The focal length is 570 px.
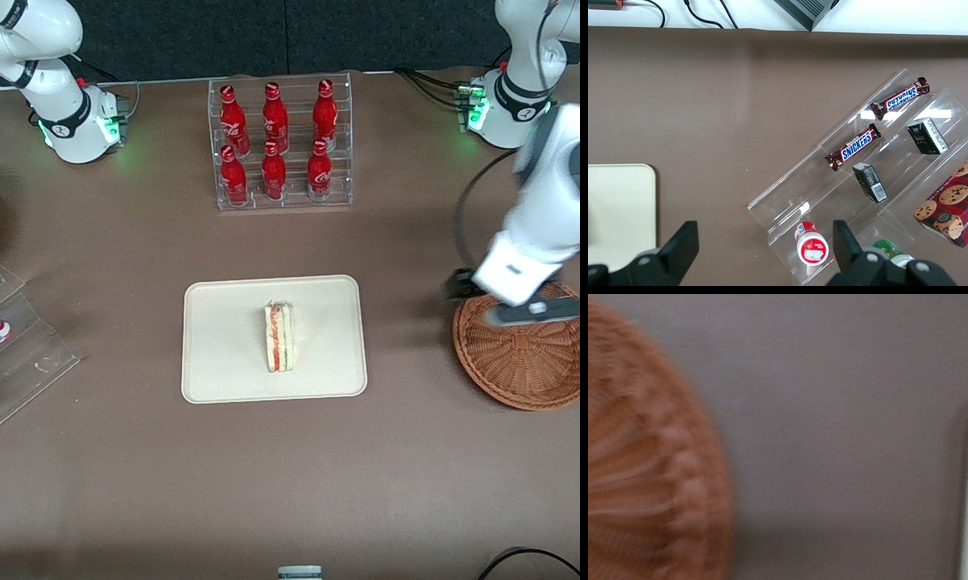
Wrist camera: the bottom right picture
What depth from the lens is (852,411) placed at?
1.363 feet

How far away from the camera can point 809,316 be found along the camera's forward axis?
41.0 centimetres

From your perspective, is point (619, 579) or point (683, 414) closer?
point (683, 414)

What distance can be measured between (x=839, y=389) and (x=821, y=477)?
0.06m

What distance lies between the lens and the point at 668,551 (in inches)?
15.00

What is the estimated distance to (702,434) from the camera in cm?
34.3

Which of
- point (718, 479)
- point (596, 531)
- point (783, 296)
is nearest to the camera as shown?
point (718, 479)

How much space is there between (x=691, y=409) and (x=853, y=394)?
12.9 centimetres

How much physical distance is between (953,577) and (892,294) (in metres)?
0.21

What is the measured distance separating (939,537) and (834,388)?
0.444ft

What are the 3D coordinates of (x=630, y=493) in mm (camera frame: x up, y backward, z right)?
(-39, -383, -102)

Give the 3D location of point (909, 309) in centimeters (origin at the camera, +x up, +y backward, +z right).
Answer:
(8.8, -41.9, 9.1)

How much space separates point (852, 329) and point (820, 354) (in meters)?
0.03

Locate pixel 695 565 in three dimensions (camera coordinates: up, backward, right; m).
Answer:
(-0.085, -0.363, -0.055)

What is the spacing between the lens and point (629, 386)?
1.211 ft

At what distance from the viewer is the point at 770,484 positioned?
409mm

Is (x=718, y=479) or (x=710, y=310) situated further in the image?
(x=710, y=310)

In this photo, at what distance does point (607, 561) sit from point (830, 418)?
0.19 meters

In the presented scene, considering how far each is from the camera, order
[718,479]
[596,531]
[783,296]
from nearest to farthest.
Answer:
[718,479] < [596,531] < [783,296]

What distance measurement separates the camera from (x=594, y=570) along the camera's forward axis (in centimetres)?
38.1

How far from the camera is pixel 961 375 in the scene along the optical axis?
0.42 meters

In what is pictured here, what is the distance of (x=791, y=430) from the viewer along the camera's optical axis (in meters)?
0.41

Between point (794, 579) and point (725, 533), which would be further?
point (794, 579)
